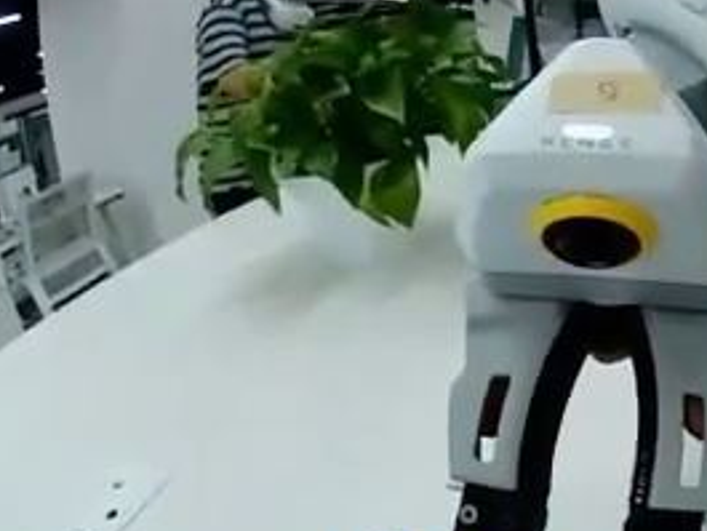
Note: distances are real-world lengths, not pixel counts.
Q1. Distance of the spot at (681, 12) relative to the spot at (84, 460)?
A1. 50.9 cm

Q2. How far is the spot at (84, 460) from me, looking through this camera?
A2. 43.9 cm

Q3. Seen from the camera, which is farther off, the spot at (262, 225) or the spot at (156, 49)?
A3. The spot at (156, 49)

Q4. Distance, the spot at (377, 172) to the spot at (262, 225)?
A4. 51.7 cm

